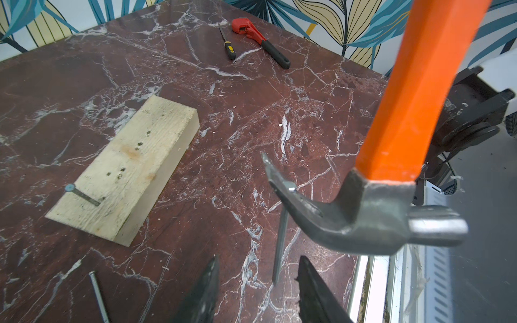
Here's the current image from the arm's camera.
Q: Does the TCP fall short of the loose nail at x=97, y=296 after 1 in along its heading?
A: Yes.
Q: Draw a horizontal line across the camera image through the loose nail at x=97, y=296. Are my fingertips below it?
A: No.
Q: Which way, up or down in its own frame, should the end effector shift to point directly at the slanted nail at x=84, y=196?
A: Down.
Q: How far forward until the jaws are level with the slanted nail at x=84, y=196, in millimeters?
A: 89 mm.
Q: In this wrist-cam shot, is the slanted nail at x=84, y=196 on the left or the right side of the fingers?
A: Left.
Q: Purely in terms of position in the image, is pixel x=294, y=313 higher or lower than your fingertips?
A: Lower.
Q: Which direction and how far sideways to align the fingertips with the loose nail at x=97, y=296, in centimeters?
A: Left 17.4 cm.
